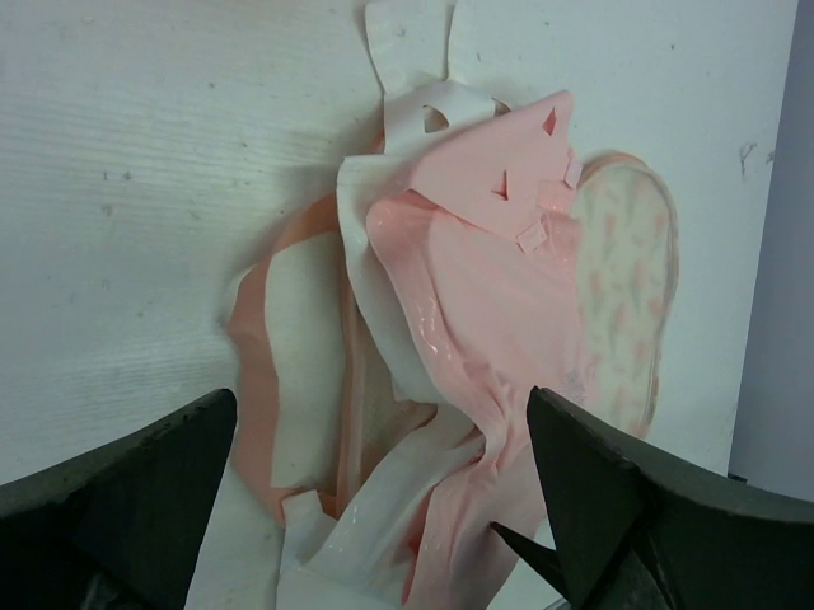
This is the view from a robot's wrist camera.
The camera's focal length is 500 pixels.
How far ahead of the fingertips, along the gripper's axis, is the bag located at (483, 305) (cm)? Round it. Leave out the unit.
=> 9
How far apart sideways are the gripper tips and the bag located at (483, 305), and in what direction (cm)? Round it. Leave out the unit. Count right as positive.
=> 5
